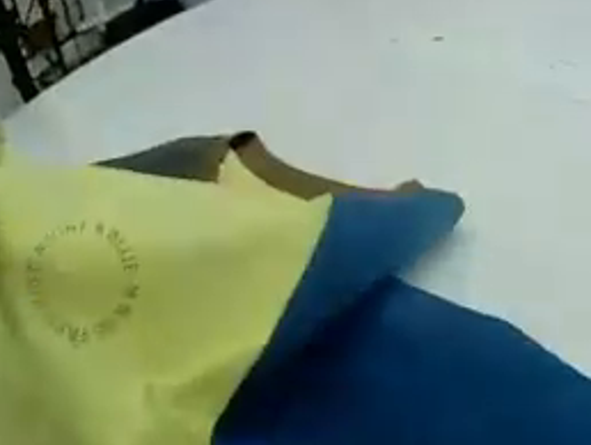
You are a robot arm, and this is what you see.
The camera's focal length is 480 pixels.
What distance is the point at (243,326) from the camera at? About 14.8 cm
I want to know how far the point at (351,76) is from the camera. About 32.8 cm
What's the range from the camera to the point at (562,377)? About 11.6 cm
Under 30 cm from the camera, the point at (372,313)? Yes
